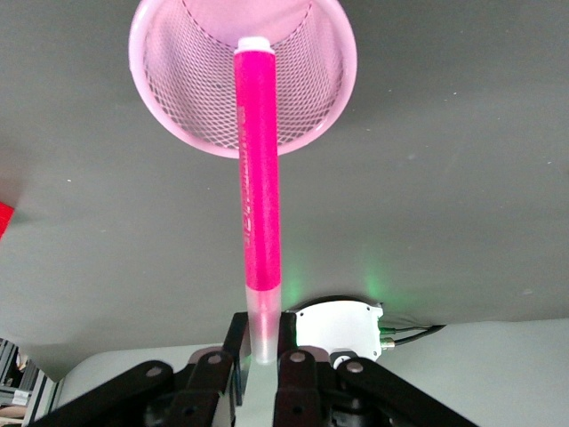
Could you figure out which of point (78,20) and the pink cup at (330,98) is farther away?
point (78,20)
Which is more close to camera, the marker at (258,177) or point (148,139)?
the marker at (258,177)
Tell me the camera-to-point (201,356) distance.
122 millimetres
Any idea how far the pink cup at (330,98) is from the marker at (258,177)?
62 millimetres
